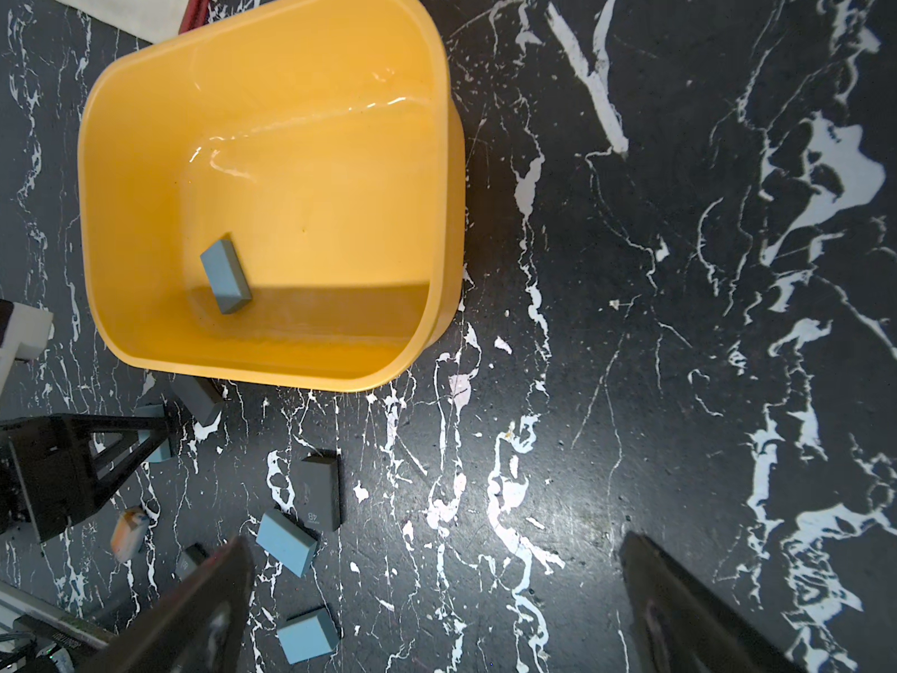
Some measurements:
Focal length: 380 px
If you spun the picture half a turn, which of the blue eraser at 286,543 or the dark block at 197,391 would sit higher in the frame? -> the blue eraser
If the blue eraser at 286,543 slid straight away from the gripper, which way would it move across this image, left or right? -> left
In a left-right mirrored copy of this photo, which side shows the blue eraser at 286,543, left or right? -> right
